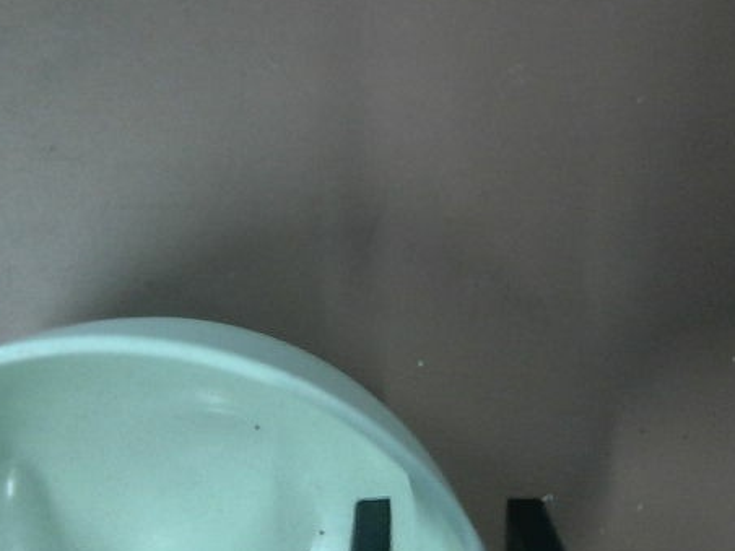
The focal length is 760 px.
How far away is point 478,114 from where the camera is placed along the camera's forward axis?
0.165 metres

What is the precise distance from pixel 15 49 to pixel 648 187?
14.1 cm

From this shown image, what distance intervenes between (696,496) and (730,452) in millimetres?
14

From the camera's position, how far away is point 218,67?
6.45 inches

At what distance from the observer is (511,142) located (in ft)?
0.546

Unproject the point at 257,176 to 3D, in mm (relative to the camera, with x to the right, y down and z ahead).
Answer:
(-25, -22, 170)

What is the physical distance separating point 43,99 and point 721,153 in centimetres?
15.0

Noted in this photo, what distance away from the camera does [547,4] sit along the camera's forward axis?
0.518ft

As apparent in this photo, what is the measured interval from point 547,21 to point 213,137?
0.076 m

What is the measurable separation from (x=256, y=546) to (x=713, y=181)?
0.140 m

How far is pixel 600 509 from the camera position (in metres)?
0.191

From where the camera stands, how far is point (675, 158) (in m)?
0.166

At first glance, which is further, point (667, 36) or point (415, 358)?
point (415, 358)

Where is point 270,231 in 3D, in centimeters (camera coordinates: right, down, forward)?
(-2.2, -1.0, 17.4)

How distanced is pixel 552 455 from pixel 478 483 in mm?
20

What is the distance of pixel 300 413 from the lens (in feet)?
0.580

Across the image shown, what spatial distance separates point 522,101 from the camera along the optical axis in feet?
0.537

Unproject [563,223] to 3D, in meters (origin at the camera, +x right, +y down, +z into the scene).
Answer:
(0.045, -0.012, 0.171)

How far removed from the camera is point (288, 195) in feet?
0.561
